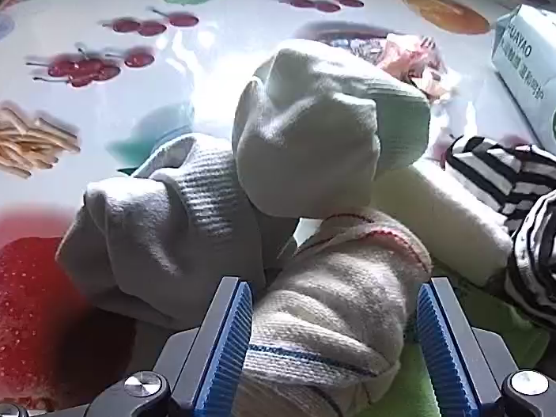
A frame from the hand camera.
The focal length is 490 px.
**Question:** Tell me the distance between the camera and the sock near [322, 120]. [inches]
**Answer:** 6.2in

**Question:** Would the sock near [322, 120] make it through a 1.2in-wide passage?
**Answer:** Nope

